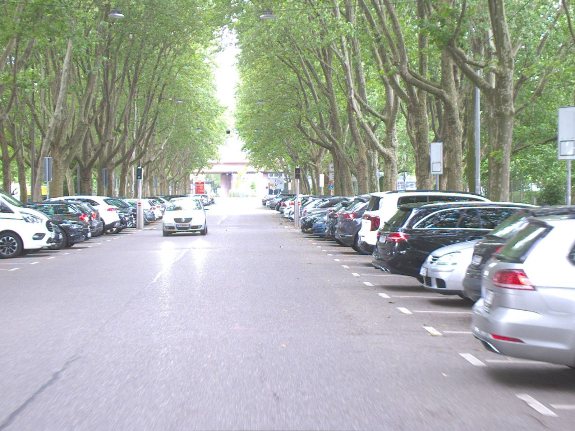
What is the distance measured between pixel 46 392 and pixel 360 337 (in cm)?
477

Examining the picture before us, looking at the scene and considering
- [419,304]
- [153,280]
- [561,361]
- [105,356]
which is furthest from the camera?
[153,280]

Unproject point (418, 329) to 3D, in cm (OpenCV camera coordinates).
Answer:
(152, 131, 1431)

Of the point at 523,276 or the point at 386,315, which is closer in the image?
the point at 523,276

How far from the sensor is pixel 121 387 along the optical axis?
31.9 feet

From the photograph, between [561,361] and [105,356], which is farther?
[105,356]

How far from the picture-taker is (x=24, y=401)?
9012 mm

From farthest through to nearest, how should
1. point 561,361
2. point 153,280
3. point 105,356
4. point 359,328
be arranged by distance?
1. point 153,280
2. point 359,328
3. point 105,356
4. point 561,361

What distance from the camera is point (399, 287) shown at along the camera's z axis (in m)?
20.8

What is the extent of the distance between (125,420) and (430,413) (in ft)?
7.02

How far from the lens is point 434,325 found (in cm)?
1489

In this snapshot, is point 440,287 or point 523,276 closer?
point 523,276

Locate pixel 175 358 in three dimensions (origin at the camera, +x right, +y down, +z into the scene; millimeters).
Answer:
(-1033, 1324, 11406)

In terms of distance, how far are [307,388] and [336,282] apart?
470 inches

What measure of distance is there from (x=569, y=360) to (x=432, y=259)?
10.2 meters

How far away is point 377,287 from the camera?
20901mm

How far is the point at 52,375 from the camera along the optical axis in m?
10.3

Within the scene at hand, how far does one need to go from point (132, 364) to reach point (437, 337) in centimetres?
392

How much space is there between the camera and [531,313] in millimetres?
9573

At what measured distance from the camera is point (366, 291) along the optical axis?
787 inches

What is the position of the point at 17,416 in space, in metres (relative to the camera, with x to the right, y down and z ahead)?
(-1.87, 1.38, 8.49)

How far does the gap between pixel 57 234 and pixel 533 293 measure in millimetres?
23683

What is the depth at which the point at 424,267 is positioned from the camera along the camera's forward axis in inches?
774
